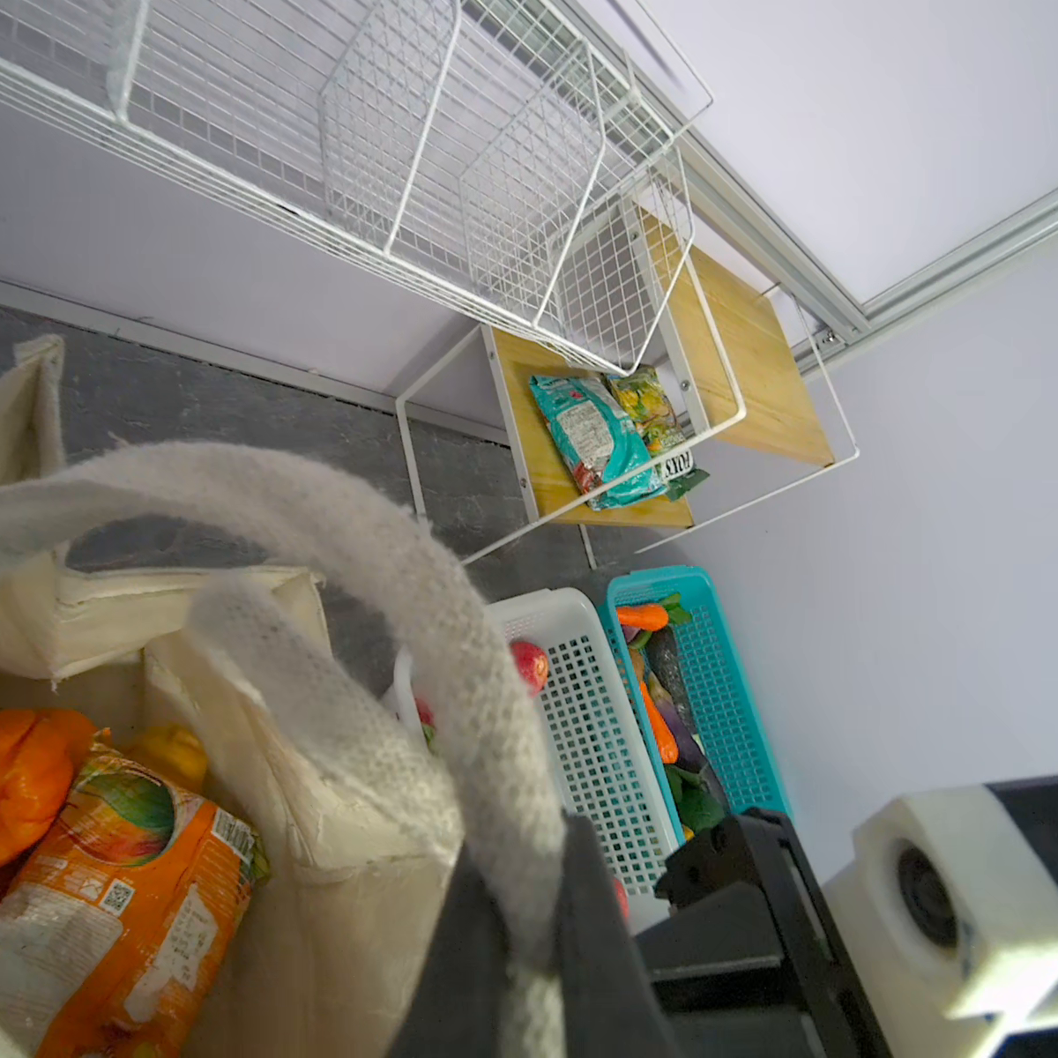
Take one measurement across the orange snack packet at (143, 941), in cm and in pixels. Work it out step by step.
Real span: about 10.6 cm
Opposite edges: (23, 867), (211, 984)
Span in pixels = sqrt((211 - 23)^2 + (984 - 867)^2) = 221 px
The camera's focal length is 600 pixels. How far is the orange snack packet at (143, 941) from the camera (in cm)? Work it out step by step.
Distance = focal length * real span / span in pixels = 600 * 10.6 / 221 = 28.8 cm
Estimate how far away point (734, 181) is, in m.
0.50
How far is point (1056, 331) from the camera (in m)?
0.64
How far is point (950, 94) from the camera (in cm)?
48.9
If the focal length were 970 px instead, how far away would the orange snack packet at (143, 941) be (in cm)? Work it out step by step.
Distance = focal length * real span / span in pixels = 970 * 10.6 / 221 = 46.5 cm
